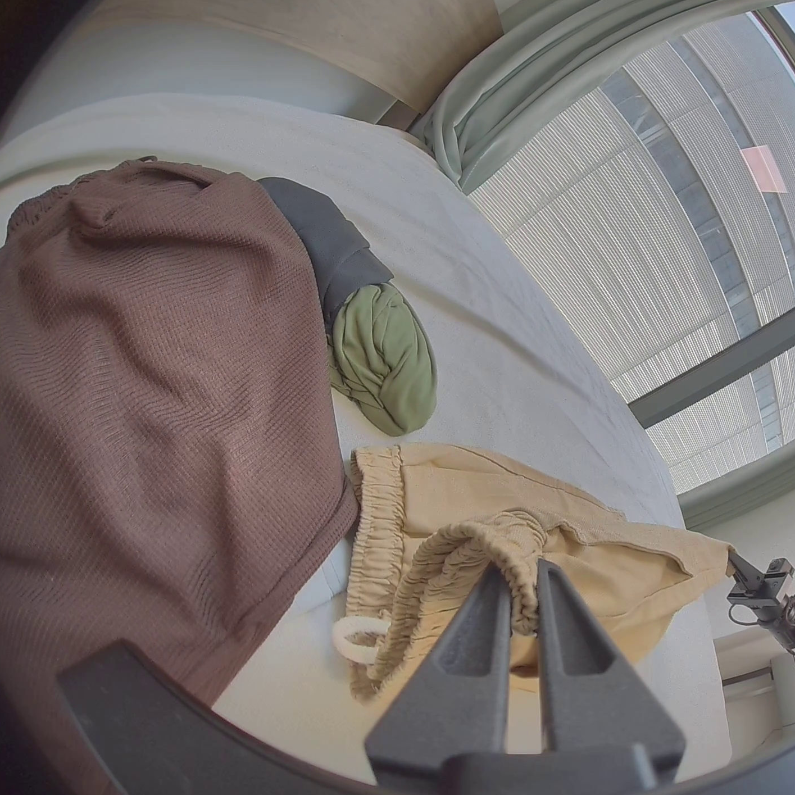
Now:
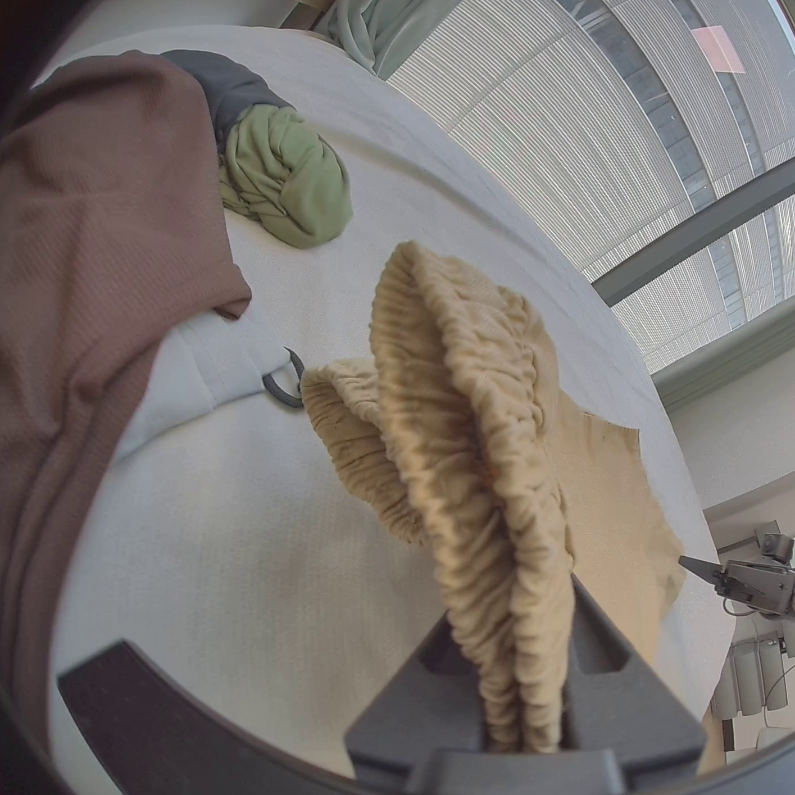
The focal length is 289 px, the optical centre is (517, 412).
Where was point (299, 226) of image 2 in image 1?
[393, 420]
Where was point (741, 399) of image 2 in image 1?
[772, 523]
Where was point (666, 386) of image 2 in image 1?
[695, 507]
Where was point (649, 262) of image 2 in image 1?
[689, 386]
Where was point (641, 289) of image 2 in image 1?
[679, 411]
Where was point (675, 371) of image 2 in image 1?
[706, 493]
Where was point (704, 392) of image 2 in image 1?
[734, 513]
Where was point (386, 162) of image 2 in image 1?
[464, 317]
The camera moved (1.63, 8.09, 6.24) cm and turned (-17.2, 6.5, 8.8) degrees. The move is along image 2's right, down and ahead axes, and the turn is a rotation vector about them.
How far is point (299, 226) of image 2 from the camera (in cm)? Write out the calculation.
Match in image 1: (393, 420)
Lens distortion: too large to triangulate
Depth ≈ 14.0 cm
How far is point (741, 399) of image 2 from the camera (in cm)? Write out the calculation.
Match in image 1: (772, 523)
Lens distortion: too large to triangulate
Depth ≈ 165.1 cm
